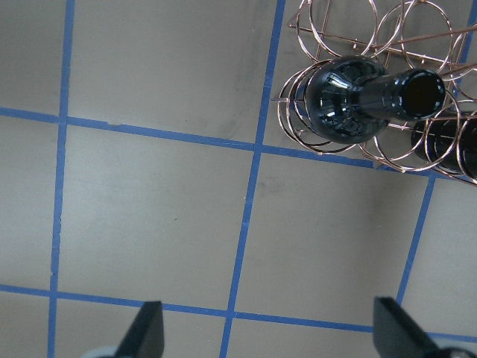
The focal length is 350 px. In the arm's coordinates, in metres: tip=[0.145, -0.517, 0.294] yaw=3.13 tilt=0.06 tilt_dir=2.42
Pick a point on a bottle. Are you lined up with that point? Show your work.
Bottle: at (352, 97)
Where the gripper would land: (239, 190)
Error right in the image ≈ 0.079 m
Error up in the image ≈ 0.101 m
Image right, in the arm's axes = (cos(yaw), sin(yaw)) = (cos(3.13), sin(3.13)) = (-1.000, 0.012)
Image up, in the arm's axes = (-sin(yaw), cos(yaw)) = (-0.012, -1.000)
Move = error right × image right + error up × image up = 0.079 × (-1.000, 0.012) + 0.101 × (-0.012, -1.000) = (-0.080, -0.100) m
New position = tip + move = (0.145, -0.517) + (-0.080, -0.100) = (0.065, -0.617) m
Length of the move = √((-0.080)² + (-0.100)²) = 0.128 m
Lined up (within 0.02 m)? 0.128 ≥ 0.02, so no
